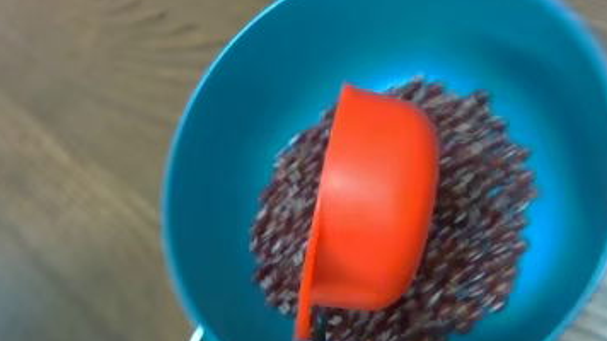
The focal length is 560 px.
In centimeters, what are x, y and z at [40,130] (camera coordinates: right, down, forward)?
(-19.9, -3.0, 42.6)

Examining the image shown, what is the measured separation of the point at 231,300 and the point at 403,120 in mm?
114

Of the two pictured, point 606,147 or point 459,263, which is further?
point 459,263

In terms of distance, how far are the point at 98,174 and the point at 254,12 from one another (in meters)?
0.154

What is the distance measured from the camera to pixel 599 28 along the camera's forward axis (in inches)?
11.12

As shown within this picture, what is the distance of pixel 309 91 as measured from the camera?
0.268 meters

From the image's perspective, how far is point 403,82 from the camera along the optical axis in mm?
263

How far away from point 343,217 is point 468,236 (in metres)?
0.101

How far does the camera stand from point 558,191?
21.5 centimetres

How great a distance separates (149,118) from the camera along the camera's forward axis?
0.384m

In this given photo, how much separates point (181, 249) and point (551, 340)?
0.138 meters

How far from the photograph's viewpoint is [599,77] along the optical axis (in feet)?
0.566

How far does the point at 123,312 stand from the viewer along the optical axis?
34.0 centimetres

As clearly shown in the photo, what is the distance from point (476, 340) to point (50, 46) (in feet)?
1.302

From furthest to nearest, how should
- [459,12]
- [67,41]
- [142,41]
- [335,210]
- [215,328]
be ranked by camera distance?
1. [67,41]
2. [142,41]
3. [459,12]
4. [215,328]
5. [335,210]

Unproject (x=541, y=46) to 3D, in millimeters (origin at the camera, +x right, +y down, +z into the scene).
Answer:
(86, -44, 201)

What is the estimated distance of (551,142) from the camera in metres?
0.219

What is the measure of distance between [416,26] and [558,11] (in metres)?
0.069

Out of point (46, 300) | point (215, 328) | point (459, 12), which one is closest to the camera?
point (215, 328)

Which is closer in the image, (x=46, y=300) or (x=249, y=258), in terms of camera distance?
(x=249, y=258)

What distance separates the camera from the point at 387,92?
0.264 metres

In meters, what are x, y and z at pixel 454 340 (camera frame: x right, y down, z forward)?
(0.061, 0.069, 0.218)

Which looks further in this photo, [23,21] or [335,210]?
[23,21]
